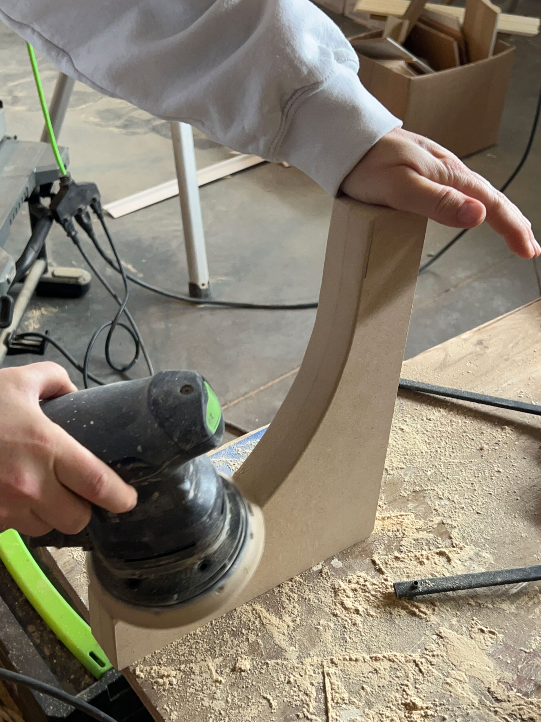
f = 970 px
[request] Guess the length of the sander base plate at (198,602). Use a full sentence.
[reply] Tip to tip, the sander base plate at (198,602) measures about 0.17 m.
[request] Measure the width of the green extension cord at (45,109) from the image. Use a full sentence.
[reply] The green extension cord at (45,109) is roughly 0.01 m across.
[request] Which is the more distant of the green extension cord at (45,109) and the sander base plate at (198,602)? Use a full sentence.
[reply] Of the green extension cord at (45,109) and the sander base plate at (198,602), the one farther from the camera is the green extension cord.
